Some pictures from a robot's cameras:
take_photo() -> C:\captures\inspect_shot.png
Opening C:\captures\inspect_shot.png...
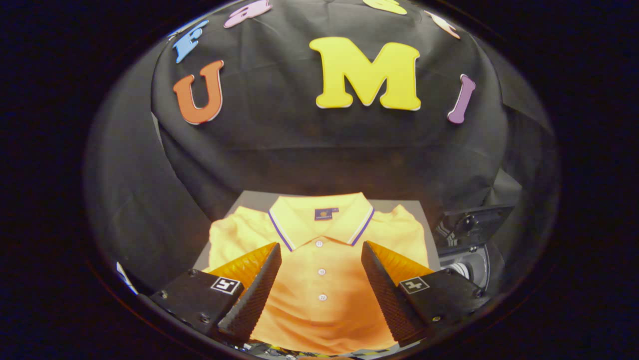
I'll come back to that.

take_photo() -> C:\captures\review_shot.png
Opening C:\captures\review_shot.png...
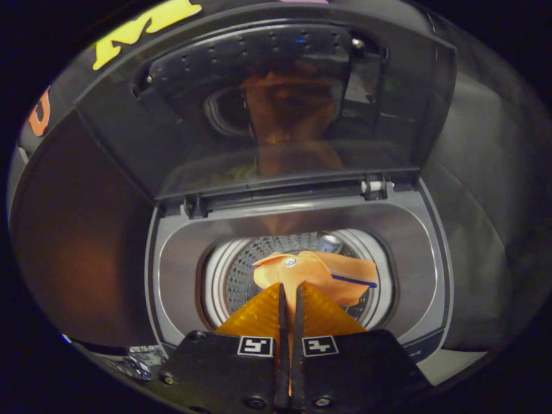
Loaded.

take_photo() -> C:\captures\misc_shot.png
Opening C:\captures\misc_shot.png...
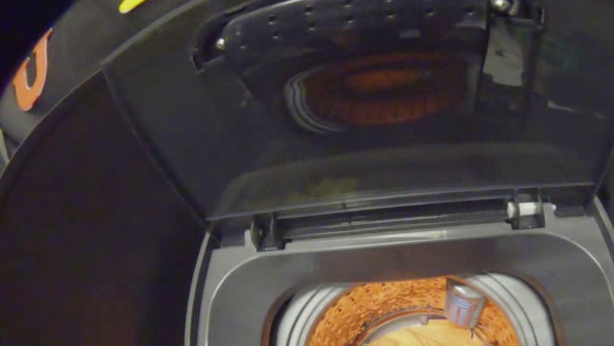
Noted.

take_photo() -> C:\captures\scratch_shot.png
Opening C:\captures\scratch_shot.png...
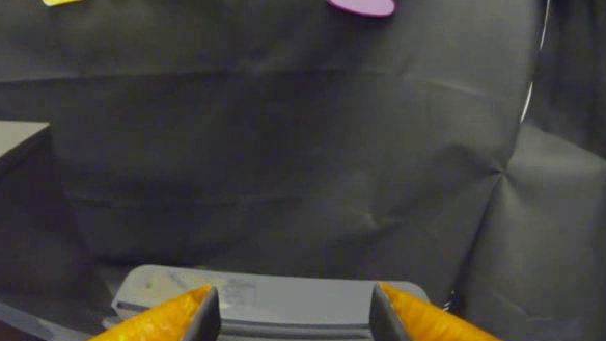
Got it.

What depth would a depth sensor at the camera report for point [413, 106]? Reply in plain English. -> It's 66.0 centimetres away.
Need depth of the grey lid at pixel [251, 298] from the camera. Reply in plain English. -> Around 33.3 centimetres.
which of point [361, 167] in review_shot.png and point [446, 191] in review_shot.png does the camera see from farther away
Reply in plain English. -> Point [446, 191] in review_shot.png is deeper.
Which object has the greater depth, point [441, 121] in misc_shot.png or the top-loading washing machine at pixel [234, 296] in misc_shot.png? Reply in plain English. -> The top-loading washing machine at pixel [234, 296] in misc_shot.png, by depth.
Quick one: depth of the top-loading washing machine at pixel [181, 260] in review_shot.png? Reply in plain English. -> Roughly 23.5 centimetres.
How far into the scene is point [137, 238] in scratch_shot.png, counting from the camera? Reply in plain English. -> 79.1 centimetres from the camera.
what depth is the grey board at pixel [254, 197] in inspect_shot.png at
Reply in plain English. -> The depth is 30.7 centimetres.
